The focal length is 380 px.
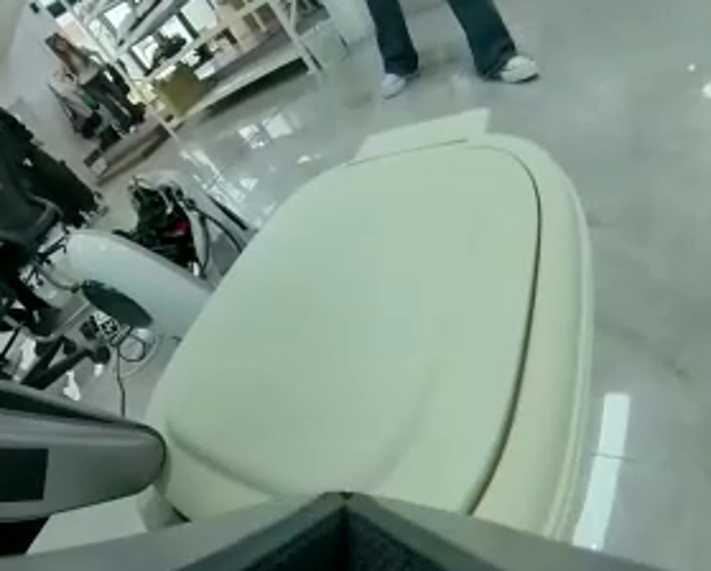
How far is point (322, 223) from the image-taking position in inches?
9.29

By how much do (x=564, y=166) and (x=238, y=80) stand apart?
2.797 metres

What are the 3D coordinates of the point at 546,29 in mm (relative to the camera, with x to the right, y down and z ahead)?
(735, -993, 1261)

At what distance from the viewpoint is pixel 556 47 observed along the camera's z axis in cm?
112.7

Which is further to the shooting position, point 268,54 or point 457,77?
point 268,54

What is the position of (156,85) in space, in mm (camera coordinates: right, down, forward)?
(-1748, -1804, 3002)

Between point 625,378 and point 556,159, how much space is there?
0.519 meters

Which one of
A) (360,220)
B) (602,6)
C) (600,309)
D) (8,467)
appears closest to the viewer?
(8,467)

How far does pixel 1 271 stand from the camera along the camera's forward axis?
52.94 inches

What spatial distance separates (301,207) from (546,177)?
154 mm

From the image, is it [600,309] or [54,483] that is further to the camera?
[600,309]

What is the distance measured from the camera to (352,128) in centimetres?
139.1

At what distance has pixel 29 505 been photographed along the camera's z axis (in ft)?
0.313

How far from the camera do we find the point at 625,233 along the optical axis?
0.569m

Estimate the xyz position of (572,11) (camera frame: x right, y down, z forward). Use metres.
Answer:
(0.886, -1.132, 1.290)

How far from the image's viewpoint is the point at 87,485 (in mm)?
114

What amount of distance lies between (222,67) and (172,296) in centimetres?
364.4

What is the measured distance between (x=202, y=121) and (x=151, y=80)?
1.968ft

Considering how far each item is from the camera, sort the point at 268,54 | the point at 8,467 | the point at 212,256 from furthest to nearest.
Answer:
the point at 268,54, the point at 212,256, the point at 8,467

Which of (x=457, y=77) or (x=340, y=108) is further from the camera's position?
(x=340, y=108)

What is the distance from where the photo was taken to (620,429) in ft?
1.307

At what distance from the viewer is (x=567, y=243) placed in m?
0.155

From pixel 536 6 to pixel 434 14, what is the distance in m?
0.813
